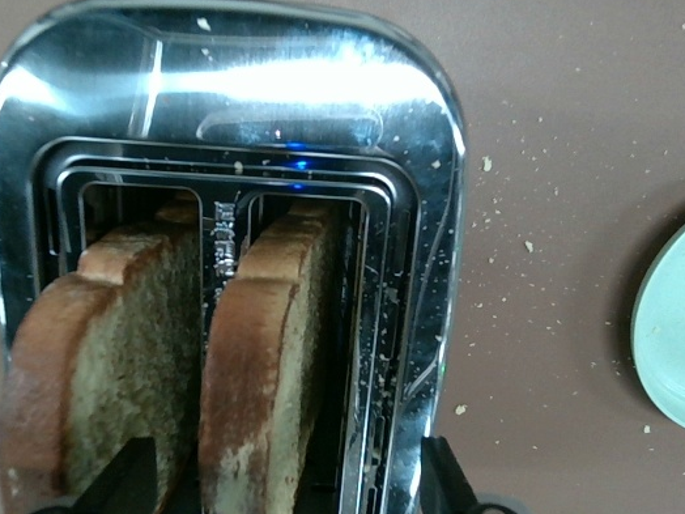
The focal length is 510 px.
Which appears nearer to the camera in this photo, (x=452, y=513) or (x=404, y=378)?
(x=452, y=513)

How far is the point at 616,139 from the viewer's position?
0.34 m

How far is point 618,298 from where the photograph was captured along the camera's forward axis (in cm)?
37.1

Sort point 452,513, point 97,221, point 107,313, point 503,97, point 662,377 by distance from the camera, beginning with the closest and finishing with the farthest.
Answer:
point 452,513 < point 107,313 < point 97,221 < point 503,97 < point 662,377

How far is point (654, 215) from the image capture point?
0.35 meters

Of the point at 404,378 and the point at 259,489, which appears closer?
the point at 259,489

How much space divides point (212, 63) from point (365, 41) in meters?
0.04

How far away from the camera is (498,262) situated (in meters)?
0.36

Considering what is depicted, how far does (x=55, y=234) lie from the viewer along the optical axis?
0.15 metres

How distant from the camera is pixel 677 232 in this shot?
0.34 m

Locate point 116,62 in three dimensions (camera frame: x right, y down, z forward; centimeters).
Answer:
(-6.3, -5.5, 13.9)

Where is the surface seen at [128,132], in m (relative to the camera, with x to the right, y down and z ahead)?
(-0.062, -0.036, 0.143)

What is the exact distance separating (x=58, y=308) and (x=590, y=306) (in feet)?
1.15

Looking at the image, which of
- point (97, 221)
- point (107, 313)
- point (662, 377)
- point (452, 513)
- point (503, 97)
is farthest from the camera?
point (662, 377)

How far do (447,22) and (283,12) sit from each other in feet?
0.67

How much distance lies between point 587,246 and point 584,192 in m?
0.04

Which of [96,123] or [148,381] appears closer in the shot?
[96,123]

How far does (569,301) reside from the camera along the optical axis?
14.51 inches

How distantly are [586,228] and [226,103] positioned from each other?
0.29 meters

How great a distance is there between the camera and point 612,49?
32.2 centimetres

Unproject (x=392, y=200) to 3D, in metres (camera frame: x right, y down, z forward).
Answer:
(0.015, -0.017, 0.156)

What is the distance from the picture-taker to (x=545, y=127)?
333mm

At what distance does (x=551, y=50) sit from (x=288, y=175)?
24.7 cm
